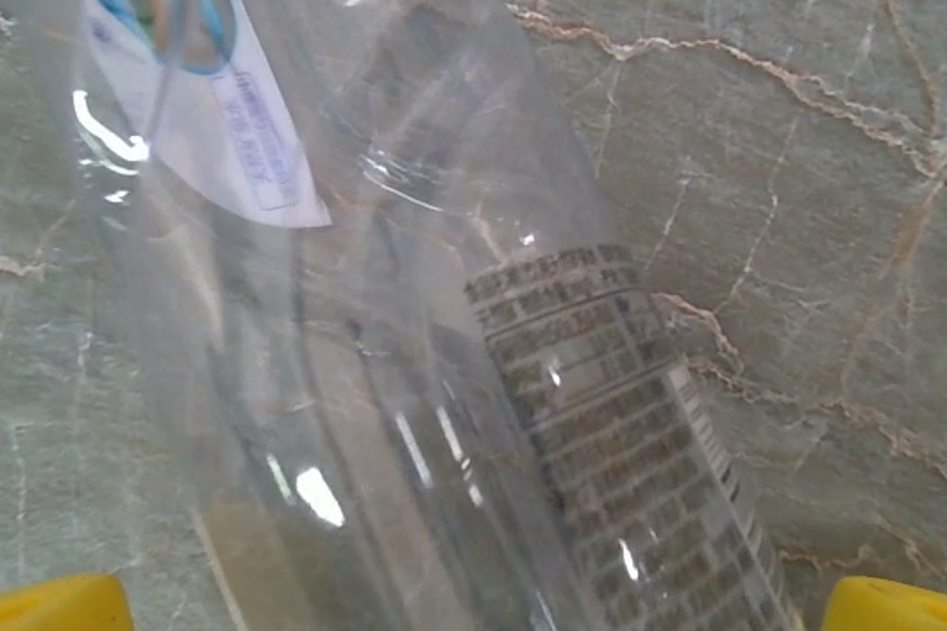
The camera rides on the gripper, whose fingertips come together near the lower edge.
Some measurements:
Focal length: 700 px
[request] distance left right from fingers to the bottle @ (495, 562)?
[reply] Right by 0.3 cm.
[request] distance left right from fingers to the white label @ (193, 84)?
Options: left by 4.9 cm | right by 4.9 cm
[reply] left by 4.9 cm
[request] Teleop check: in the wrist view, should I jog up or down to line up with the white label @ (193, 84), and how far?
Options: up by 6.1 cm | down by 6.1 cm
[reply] up by 6.1 cm
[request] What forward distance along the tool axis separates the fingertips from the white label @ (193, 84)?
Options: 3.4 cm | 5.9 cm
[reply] 5.9 cm
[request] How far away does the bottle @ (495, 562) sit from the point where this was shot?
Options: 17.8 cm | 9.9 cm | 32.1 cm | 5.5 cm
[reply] 9.9 cm
